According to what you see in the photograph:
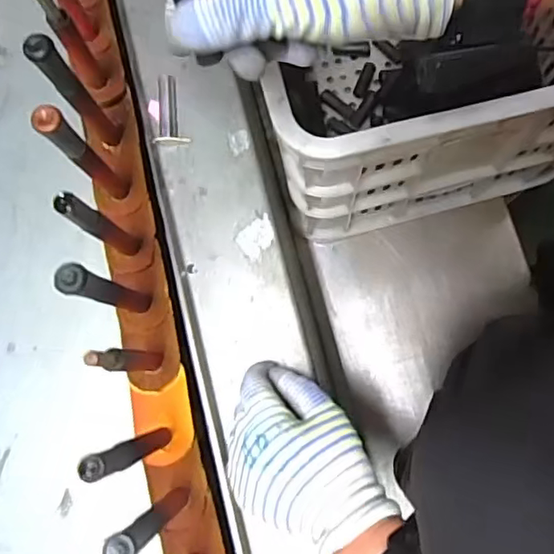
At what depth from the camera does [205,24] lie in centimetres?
28.9

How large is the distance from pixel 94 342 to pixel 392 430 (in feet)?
1.14

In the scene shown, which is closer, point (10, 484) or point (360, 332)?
point (10, 484)

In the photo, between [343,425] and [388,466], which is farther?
[388,466]

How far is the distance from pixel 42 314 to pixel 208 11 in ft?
1.09

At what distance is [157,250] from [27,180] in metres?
0.15

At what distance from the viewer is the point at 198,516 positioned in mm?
449

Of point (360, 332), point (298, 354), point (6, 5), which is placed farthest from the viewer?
point (360, 332)

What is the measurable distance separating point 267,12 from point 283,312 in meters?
0.27

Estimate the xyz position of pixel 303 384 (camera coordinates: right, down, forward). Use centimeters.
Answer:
(2.2, 8.3, 43.2)

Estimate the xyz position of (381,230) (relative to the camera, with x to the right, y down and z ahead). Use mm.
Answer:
(131, -59, 669)

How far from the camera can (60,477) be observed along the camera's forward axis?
486mm

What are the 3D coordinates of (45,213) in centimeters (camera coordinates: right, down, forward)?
(-21.2, -5.9, 52.6)

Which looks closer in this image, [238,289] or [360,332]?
[238,289]

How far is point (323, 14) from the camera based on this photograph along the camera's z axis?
0.28m

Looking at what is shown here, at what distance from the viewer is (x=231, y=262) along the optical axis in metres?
0.50

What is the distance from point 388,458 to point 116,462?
366 millimetres

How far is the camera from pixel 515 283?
2.187 feet

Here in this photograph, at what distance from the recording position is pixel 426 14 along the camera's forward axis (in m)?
0.29

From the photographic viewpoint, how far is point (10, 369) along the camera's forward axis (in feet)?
1.66

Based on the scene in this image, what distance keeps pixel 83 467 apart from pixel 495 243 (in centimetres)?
54.2

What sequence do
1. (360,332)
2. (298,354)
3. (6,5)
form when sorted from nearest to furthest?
1. (298,354)
2. (6,5)
3. (360,332)

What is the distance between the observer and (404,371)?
2.139 ft
